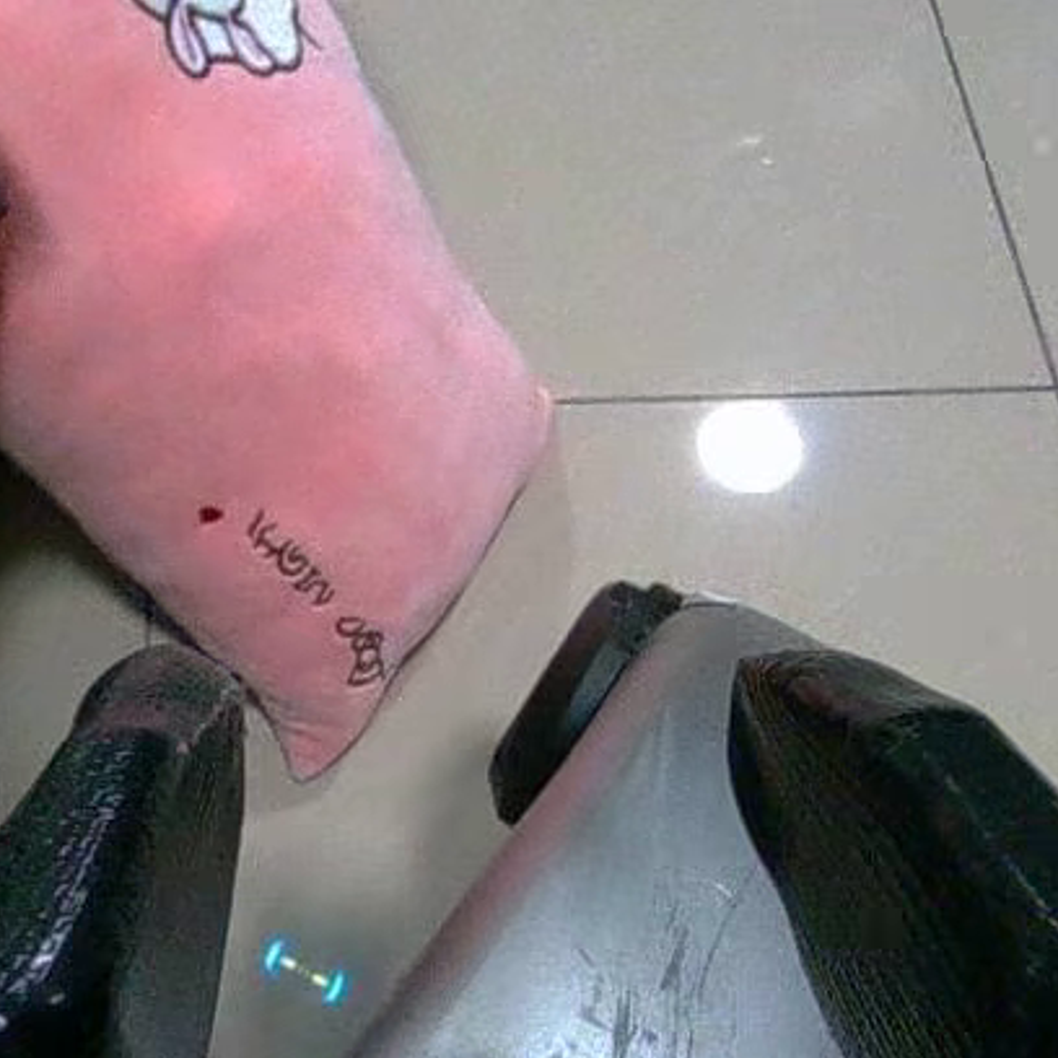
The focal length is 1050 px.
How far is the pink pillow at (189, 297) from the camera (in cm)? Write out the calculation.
Actual size ≈ 21.3 cm
Endpoints: (29, 469), (371, 104)
Apparent size = √((371 - 29)² + (469 - 104)²) = 500 px
Depth = focal length · actual size / apparent size = 1050 · 21.3 / 500 = 44.7 cm
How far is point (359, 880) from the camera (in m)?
0.548
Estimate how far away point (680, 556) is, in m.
0.597
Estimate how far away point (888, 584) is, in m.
0.592
